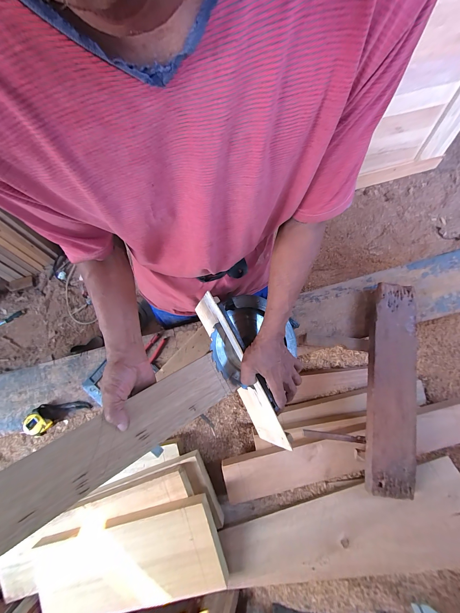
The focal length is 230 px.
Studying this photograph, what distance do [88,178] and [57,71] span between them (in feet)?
0.23

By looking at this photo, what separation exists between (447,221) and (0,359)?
2.75 m

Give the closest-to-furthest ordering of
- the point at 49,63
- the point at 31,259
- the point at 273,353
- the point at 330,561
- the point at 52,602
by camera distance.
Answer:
the point at 49,63 → the point at 273,353 → the point at 330,561 → the point at 52,602 → the point at 31,259

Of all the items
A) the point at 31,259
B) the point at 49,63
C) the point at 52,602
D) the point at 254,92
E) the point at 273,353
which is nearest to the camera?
the point at 49,63

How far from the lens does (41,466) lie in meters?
0.33

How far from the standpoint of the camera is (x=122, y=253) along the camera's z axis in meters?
0.42

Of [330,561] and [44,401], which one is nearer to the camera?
[330,561]

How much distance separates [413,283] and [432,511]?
590mm

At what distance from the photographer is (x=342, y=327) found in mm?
682

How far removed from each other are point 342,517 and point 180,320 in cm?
69.4

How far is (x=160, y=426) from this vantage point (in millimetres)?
386

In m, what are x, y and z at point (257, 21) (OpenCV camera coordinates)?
(0.017, -0.178, 0.145)

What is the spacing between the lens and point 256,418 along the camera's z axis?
0.51m

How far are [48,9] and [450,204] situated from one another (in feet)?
6.91

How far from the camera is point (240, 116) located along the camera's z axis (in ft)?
0.61

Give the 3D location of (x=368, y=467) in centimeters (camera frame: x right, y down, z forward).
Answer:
(34.6, 40.2, 57.8)

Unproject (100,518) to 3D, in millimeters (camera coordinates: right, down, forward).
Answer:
(-363, 594, 649)

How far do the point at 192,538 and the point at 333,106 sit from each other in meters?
0.86

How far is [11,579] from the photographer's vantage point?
0.72 meters

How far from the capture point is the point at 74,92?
15.5 centimetres

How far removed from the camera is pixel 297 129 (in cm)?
20.7

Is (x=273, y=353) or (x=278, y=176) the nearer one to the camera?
(x=278, y=176)

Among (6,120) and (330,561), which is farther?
(330,561)
